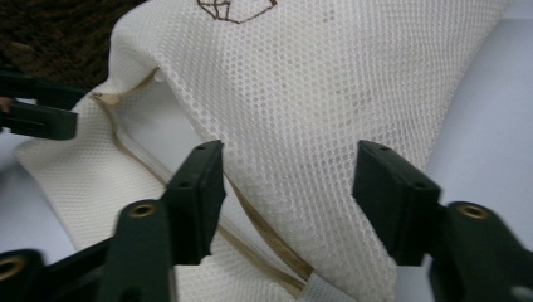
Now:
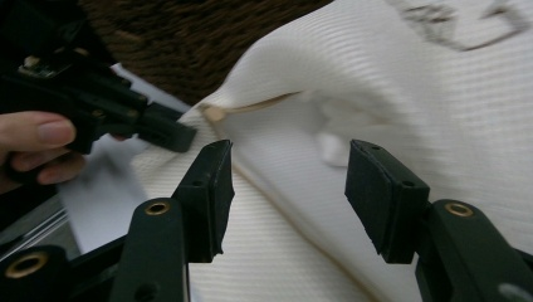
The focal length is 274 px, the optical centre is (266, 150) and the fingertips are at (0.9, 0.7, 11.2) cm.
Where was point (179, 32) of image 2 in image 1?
[53, 34]
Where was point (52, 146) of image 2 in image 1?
out of view
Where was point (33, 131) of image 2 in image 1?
out of view
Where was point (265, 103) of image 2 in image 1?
[140, 86]
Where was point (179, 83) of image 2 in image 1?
[77, 84]
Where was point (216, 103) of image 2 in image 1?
[107, 92]
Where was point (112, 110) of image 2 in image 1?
out of view
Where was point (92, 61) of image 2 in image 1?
out of view
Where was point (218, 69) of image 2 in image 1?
[105, 67]
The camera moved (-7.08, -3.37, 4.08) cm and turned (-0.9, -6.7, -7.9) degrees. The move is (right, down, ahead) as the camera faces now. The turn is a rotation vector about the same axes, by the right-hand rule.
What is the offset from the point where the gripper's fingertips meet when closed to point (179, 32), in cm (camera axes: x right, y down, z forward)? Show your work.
Same point in image 1: (53, 34)
Lens distortion: small
With the camera's turn undone = (53, 34) rotated by (0.9, 6.7, 7.9) degrees = (115, 14)
Disparity in x = 115 - 179 = -64 px
Pixels from centre = 115 - 266 = -151 px
Depth = (focal length * move right - pixels from centre * move ahead) / disparity = (274 * (-7.08) - (-151) * 4.08) / (-64) = (-1939.92 - (-616.08)) / (-64) = -1323.84 / (-64) = 20.7 cm
Right of the camera = (x - centre x) * depth / focal length = (179 - 266) * 20.7 / 274 = -6.6 cm
Down from the camera = (y - centre y) * depth / focal length = (32 - 150) * 20.7 / 274 = -8.9 cm
Offset = (right, down, depth) - fingertips = (-6.6, -8.9, 20.7) - (0.9, 0.7, 11.2) = (-7.5, -9.6, 9.5) cm
Is that point where the fingertips would close? no
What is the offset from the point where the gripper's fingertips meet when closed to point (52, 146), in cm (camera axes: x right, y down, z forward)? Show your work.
Same point in image 1: out of view, so can't triangulate
Depth ~ 16.4 cm
Right of the camera = (x - centre x) * depth / focal length = (52 - 266) * 16.4 / 274 = -12.8 cm
Down from the camera = (y - centre y) * depth / focal length = (146 - 150) * 16.4 / 274 = -0.2 cm
Offset = (right, down, depth) - fingertips = (-12.8, -0.2, 16.4) - (0.9, 0.7, 11.2) = (-13.7, -0.9, 5.2) cm
Is that point where the fingertips would close? no
